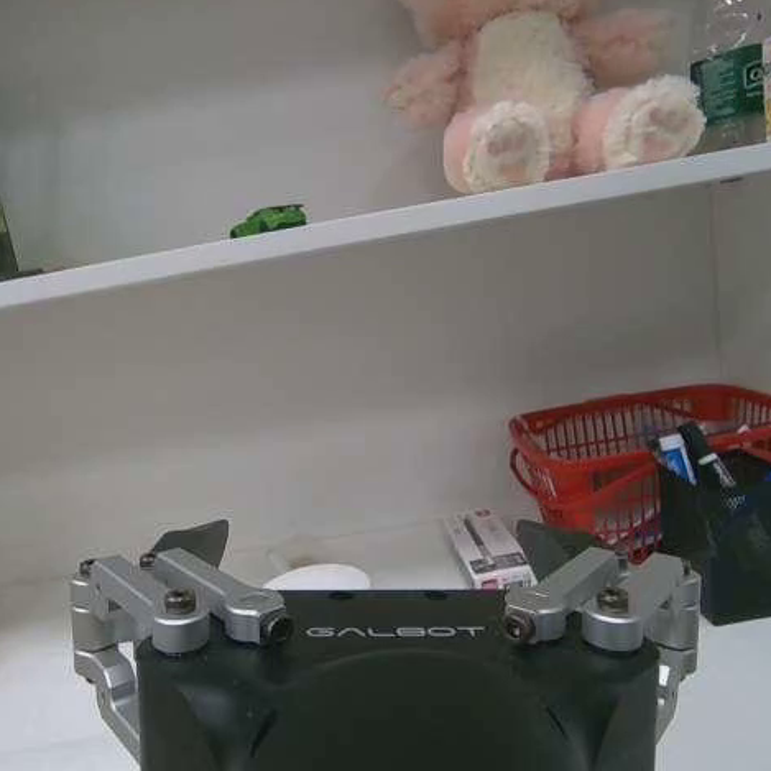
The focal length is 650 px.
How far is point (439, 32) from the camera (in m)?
0.569
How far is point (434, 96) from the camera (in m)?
0.542
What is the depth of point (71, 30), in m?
0.656
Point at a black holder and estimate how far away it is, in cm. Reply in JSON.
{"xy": [738, 533], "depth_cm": 47.0}
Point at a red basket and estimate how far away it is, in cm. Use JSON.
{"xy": [599, 429], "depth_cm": 71.6}
